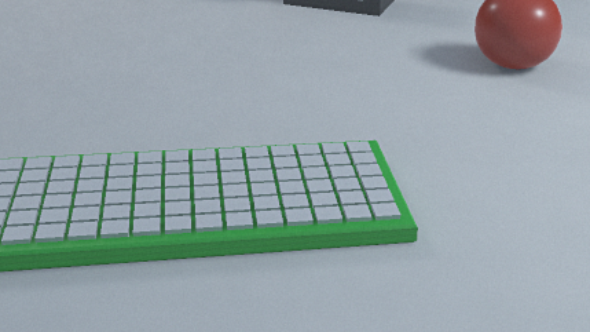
At what distance from the camera does the surface at 62,245 appear? Reply in plain English.
Estimated at 54.4 centimetres.
Do you think the surface at 468,230 or the surface at 488,4 is closer to the camera? Reply in plain English.
The surface at 468,230, I think.
How much is the distance from the surface at 127,141 to the keyboard @ 68,211? Reply in plain English.
That's roughly 14.0 centimetres.
Estimate the real-world distance between the surface at 468,230 and the surface at 488,4. Reply in plain English.
I'd say 32.0 centimetres.
What's the range from the camera to the surface at 92,6? Reply in plain English.
The surface at 92,6 sits about 101.8 centimetres away.
What is the distance between the surface at 95,229 and the surface at 92,6, measured point to point? Reply in plain English.
I'd say 52.2 centimetres.
Compute the depth of the keyboard @ 68,211 in camera coordinates. Reply in plain English.
57.5 centimetres.
